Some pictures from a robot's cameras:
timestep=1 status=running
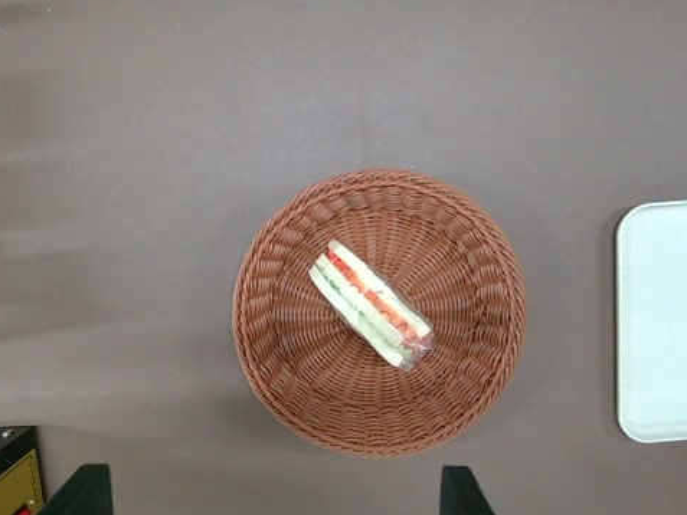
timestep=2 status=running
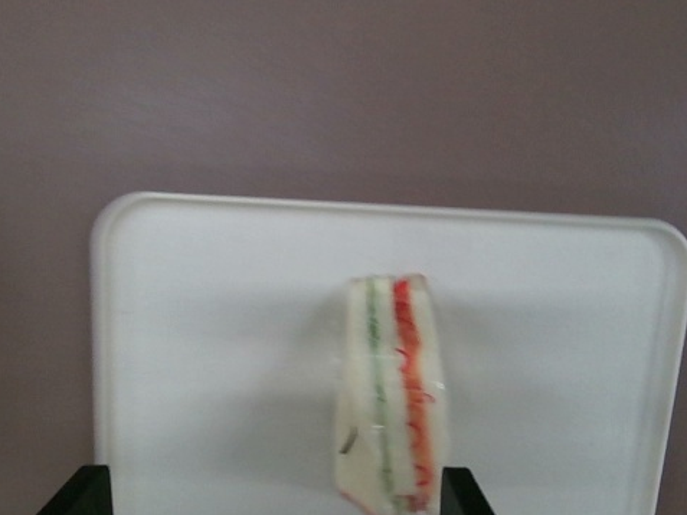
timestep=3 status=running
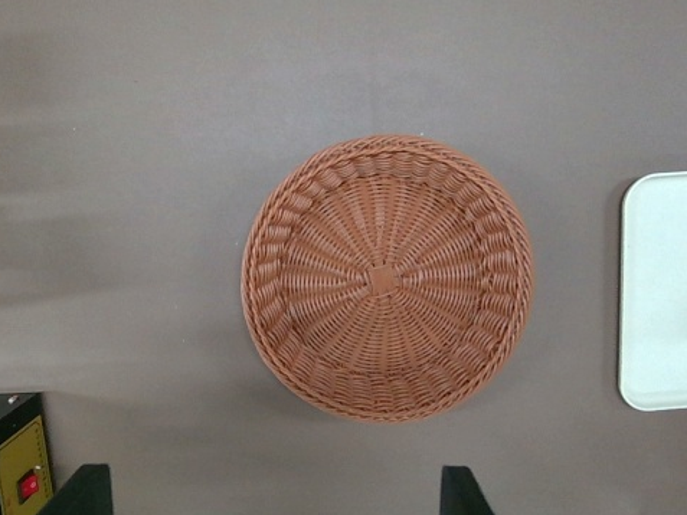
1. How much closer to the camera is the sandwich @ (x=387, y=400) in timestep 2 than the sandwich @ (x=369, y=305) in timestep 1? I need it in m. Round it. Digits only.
0.22
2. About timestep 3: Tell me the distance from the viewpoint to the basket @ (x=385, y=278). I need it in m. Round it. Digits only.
0.60
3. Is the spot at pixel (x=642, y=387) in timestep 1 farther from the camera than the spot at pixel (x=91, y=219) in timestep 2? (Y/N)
Y.
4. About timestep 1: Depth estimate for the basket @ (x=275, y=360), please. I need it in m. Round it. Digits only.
0.59
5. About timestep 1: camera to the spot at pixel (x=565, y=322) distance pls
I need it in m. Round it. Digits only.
0.62
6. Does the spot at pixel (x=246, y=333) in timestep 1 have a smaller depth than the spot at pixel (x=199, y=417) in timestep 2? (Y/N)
N.
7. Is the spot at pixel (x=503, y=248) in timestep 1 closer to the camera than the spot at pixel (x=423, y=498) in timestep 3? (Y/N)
Y.
